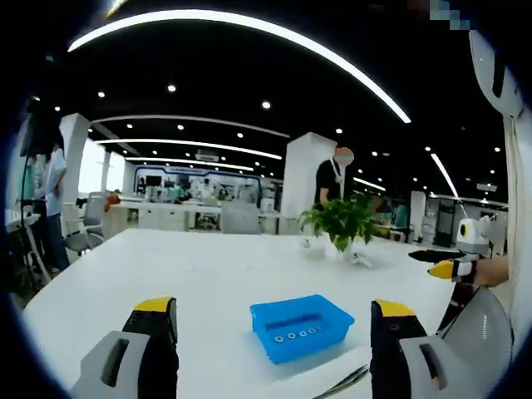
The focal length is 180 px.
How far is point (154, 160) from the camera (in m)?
4.187
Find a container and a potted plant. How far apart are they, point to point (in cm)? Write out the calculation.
Container: at (294, 328), depth ≈ 30.1 cm
Potted plant: at (344, 219), depth ≈ 70.3 cm
Difference across the image ≈ 32.9 cm
Depth difference = 70.3 - 30.1 = 40.2 cm
Total distance = sqrt(difference across the image^2 + depth difference^2) = sqrt(32.9^2 + 40.2^2) = 51.9 cm
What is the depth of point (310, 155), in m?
3.007
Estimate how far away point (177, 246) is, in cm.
71.6
